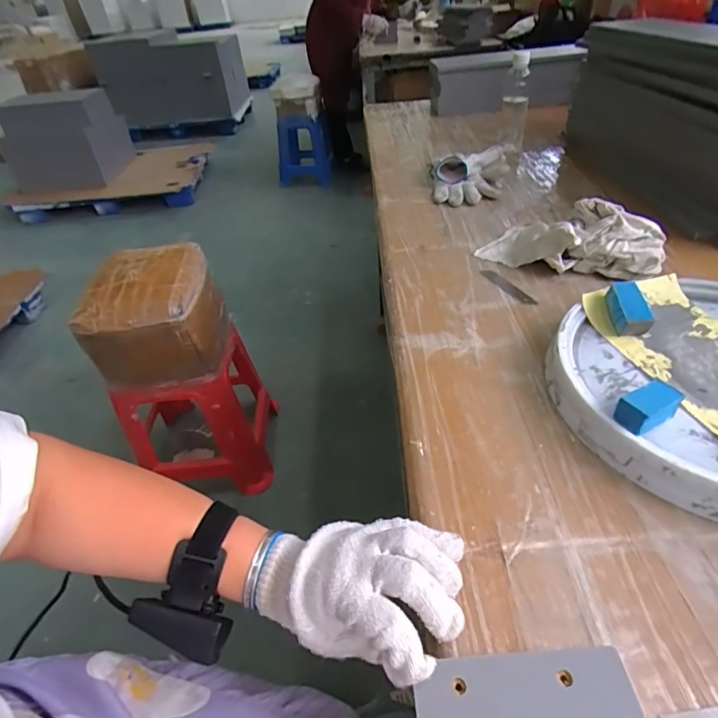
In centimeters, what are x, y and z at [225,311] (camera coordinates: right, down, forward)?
(-36.1, -12.7, 121.9)

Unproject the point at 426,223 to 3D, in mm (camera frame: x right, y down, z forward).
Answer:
(118, -236, 786)

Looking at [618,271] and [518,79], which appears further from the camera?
[518,79]

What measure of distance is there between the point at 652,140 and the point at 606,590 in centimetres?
114.6

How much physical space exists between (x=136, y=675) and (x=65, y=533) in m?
0.16

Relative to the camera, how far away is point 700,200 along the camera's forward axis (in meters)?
1.12

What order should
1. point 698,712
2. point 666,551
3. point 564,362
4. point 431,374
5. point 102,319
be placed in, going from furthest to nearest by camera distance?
point 102,319
point 431,374
point 564,362
point 666,551
point 698,712

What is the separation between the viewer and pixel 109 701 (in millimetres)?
332

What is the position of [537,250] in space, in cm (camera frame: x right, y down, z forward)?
(24.9, -15.2, 63.0)

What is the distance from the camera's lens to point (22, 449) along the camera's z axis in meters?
0.27

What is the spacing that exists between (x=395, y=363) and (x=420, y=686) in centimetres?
32.0

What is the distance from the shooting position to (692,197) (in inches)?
44.10

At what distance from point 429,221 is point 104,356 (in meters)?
0.76

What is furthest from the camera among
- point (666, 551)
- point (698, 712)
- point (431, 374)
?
point (431, 374)

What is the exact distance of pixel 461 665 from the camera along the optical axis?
0.28 meters

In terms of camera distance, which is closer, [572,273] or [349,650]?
[349,650]

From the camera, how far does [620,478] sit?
0.39m

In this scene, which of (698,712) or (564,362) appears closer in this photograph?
(698,712)

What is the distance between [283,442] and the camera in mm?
1562

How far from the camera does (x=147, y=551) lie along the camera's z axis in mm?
318

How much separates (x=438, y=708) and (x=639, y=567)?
0.18 meters

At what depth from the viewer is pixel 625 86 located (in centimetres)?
101.9

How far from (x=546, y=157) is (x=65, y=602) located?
1202 millimetres
